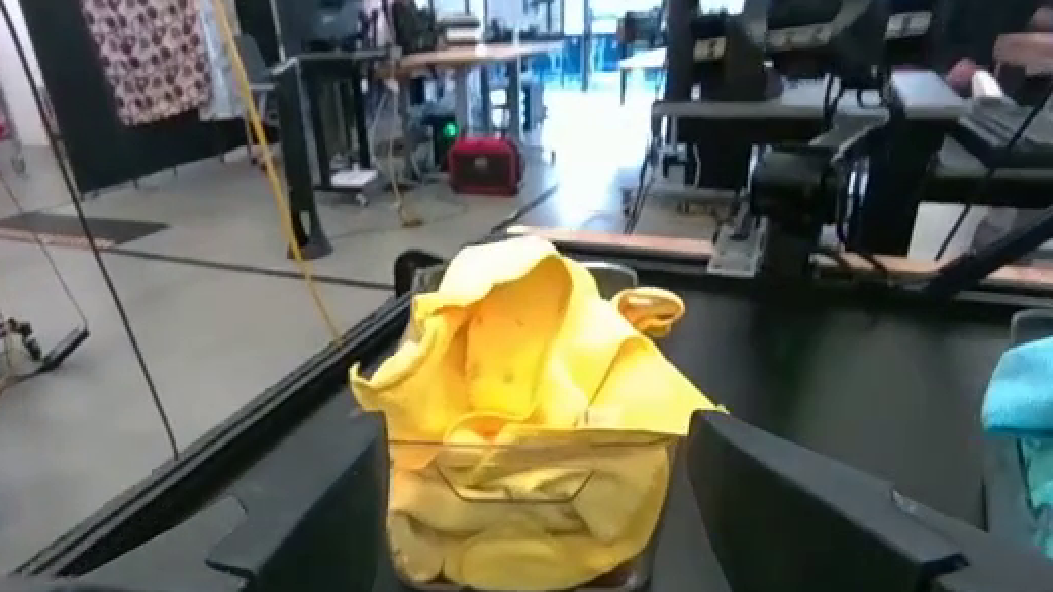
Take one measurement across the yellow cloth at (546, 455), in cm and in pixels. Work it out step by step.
Real size ≈ 18.1 cm
Opposite edges: (495, 245), (578, 585)
Size in pixels = √((578 − 495)² + (585 − 245)²) = 350 px
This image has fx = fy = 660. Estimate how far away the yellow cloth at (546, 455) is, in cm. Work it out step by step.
Distance = focal length × real size / size in pixels = 660 × 18.1 / 350 = 34.1 cm
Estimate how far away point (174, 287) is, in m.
3.111
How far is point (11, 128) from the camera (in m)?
4.561
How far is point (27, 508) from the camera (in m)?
1.710
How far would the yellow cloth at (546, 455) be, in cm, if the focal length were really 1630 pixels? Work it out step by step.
Distance = focal length × real size / size in pixels = 1630 × 18.1 / 350 = 84.3 cm
